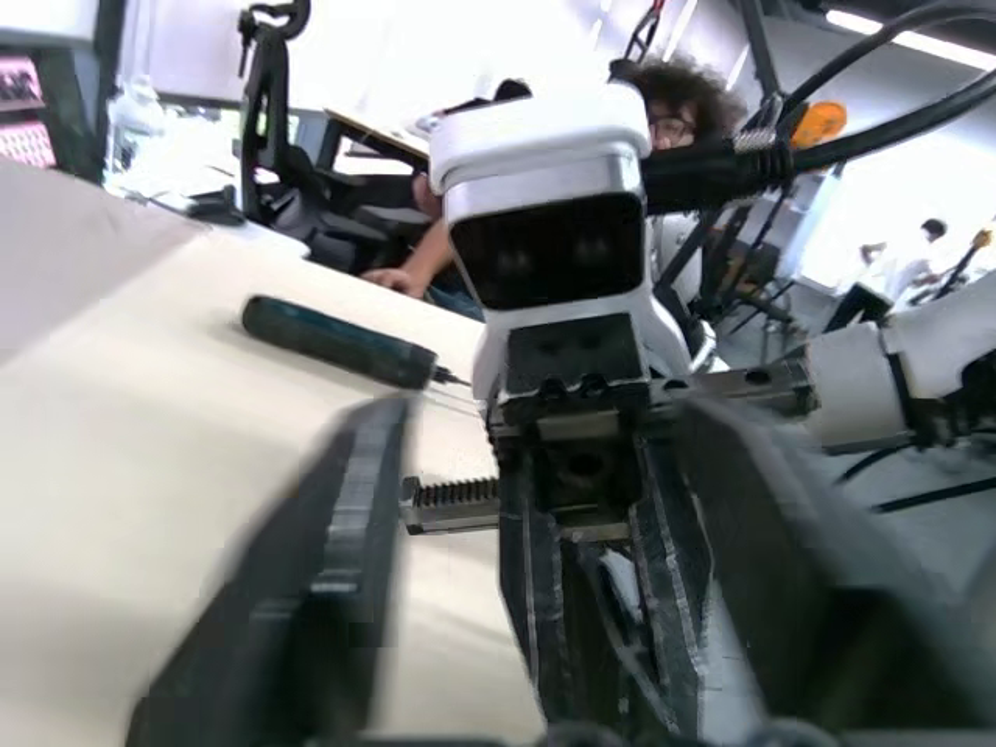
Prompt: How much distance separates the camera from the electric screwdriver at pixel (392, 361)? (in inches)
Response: about 20.8 inches

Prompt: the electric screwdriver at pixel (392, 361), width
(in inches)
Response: about 1.5 inches

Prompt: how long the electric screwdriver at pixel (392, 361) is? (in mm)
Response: about 193 millimetres

